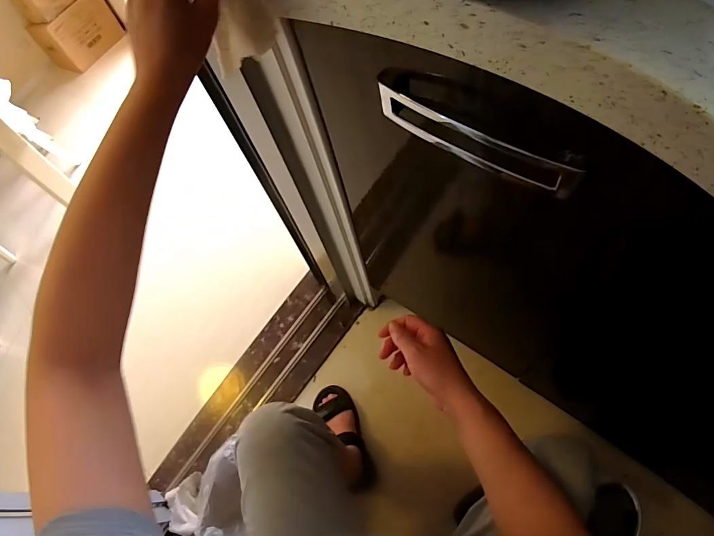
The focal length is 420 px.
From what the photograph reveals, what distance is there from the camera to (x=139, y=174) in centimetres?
25.3

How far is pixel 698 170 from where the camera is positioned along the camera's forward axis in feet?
0.60

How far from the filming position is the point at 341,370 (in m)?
0.93

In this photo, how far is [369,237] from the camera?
3.377 ft

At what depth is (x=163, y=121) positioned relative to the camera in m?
0.26

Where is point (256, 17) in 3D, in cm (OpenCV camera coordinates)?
(-7.5, -20.6, 28.9)

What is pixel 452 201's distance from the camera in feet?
3.51

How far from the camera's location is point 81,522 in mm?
140

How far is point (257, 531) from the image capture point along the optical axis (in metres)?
0.44

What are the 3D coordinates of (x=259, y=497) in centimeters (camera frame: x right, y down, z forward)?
(-11.5, 27.4, 43.8)

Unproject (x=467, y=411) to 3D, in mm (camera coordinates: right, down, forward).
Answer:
(110, 137, 380)

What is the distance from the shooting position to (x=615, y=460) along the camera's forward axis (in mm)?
681
